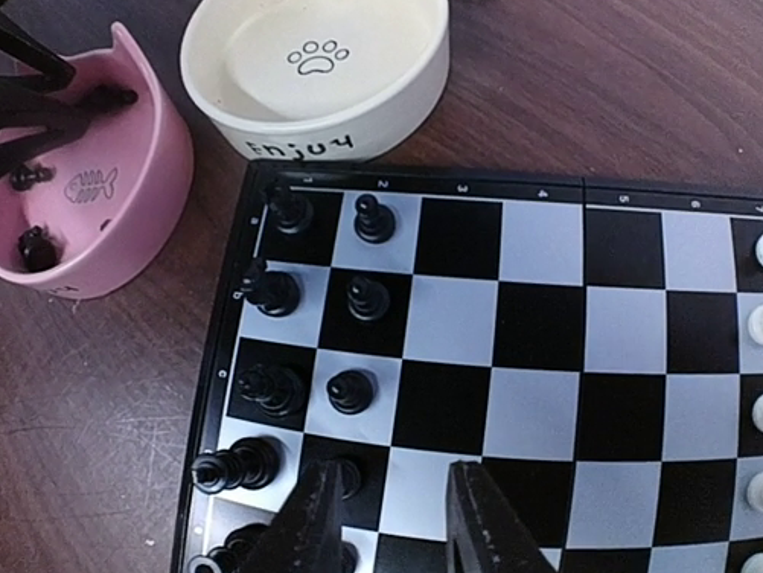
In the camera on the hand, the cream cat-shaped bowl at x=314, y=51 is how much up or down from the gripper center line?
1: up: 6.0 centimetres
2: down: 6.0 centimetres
1
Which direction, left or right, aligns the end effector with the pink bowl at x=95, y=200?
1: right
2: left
2
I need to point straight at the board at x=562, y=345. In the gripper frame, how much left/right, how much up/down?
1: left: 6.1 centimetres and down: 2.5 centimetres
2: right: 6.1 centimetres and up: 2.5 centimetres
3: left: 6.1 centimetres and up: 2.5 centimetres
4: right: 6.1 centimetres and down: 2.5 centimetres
4
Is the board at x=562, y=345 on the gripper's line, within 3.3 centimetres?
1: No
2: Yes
1
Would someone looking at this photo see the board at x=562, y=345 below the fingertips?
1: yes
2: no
2
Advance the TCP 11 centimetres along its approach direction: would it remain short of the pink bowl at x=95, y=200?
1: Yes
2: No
1
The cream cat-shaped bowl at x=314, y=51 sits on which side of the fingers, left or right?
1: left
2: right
1
